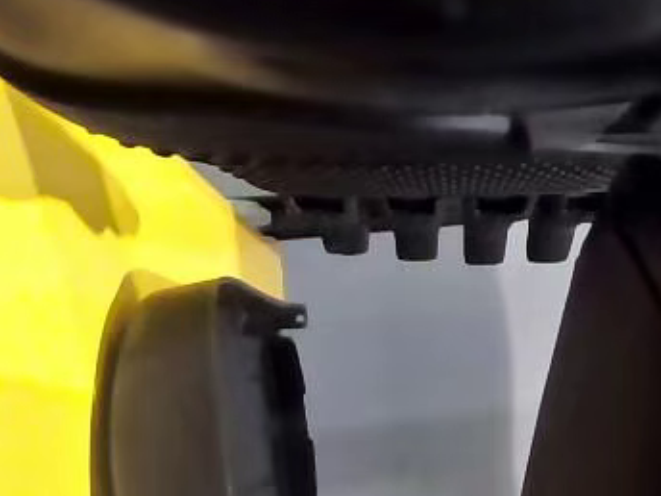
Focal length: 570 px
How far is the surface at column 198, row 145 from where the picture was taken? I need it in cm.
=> 7.4 centimetres
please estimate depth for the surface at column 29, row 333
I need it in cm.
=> 18.5 centimetres
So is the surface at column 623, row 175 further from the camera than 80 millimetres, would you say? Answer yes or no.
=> no
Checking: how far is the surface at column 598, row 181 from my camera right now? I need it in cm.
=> 7.3 centimetres
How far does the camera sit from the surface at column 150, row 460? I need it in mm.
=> 209 millimetres
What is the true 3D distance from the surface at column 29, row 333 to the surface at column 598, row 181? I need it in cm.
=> 16.8 centimetres
